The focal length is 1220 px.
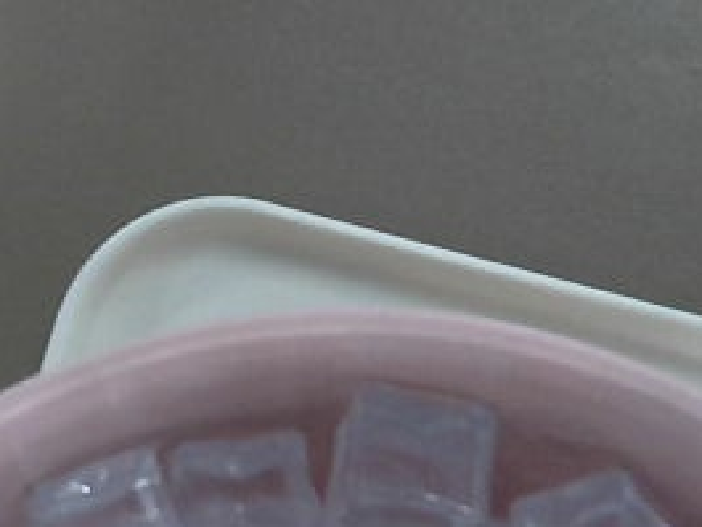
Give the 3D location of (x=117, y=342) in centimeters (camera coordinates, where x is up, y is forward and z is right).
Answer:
(-1.7, 25.9, -4.9)

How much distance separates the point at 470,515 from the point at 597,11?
122 millimetres

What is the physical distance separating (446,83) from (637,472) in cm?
10.3

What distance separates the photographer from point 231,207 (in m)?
0.256

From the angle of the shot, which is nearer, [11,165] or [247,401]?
[247,401]

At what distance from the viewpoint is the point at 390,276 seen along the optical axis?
258 mm

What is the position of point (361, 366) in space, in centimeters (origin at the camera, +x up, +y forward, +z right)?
(-1.6, 19.6, 0.2)

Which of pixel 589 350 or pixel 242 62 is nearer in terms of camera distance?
pixel 589 350

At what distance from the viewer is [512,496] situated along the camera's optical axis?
204 mm

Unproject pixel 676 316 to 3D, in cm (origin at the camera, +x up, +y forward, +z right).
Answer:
(-1.1, 25.5, 6.7)

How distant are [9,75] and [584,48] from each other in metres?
0.127

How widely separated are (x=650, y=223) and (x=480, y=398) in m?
0.084

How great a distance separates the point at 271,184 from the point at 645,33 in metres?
0.088

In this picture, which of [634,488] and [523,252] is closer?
[634,488]

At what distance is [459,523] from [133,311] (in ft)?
0.298

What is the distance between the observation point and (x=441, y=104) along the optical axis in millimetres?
267

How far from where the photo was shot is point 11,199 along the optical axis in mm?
268

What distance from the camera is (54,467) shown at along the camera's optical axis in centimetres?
19.9

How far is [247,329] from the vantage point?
0.190m

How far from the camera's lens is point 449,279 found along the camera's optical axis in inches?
10.08

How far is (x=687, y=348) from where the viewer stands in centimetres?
25.5
